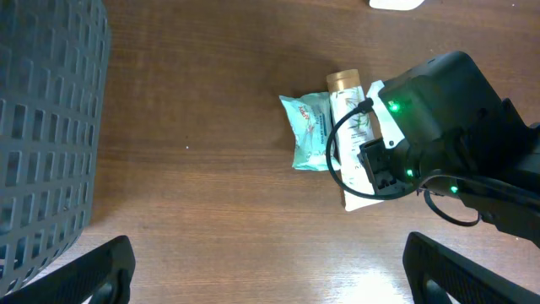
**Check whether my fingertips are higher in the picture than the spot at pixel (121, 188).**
no

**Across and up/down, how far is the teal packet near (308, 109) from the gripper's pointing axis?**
right: 53 mm; down: 47 mm

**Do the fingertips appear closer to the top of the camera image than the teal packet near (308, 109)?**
no

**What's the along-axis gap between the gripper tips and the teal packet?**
approximately 316 mm

